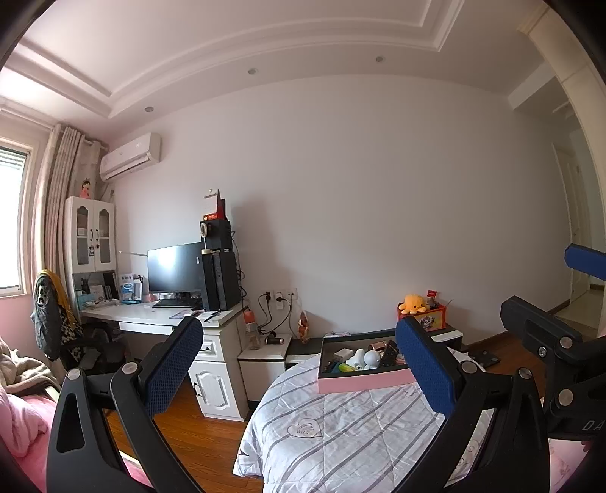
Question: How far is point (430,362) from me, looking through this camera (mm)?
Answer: Around 72 mm.

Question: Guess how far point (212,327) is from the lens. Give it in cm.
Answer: Around 116.4 cm.

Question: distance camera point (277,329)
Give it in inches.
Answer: Around 64.9 in.

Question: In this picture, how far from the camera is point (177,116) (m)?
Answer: Around 1.822 m.

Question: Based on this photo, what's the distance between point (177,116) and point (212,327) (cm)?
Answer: Around 199.2 cm.

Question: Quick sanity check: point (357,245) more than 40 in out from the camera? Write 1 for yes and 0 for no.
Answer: 1

